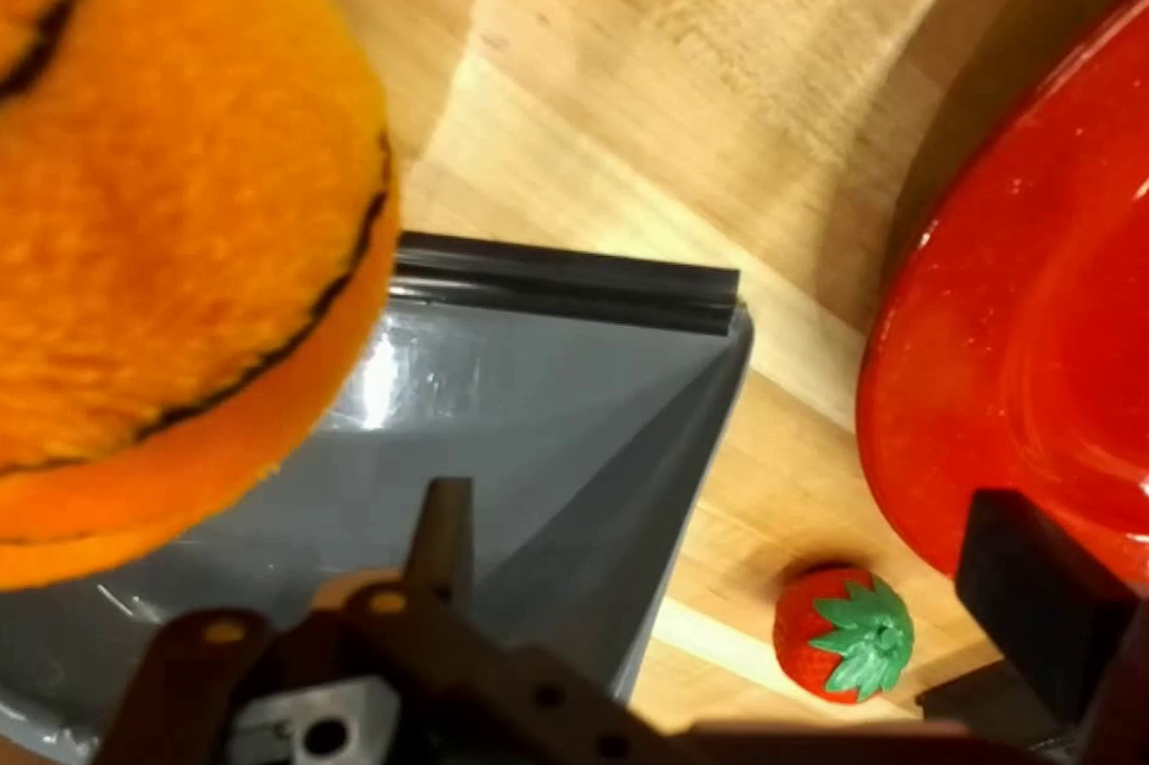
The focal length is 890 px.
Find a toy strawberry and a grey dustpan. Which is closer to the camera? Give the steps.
Toy strawberry: pixel (844, 642), depth: about 28.0 cm
Grey dustpan: pixel (557, 403), depth: about 24.3 cm
Compare the depths: 24.3 < 28.0
Closer: grey dustpan
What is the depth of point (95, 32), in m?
0.103
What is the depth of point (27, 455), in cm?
11.8
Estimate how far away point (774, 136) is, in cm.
18.6
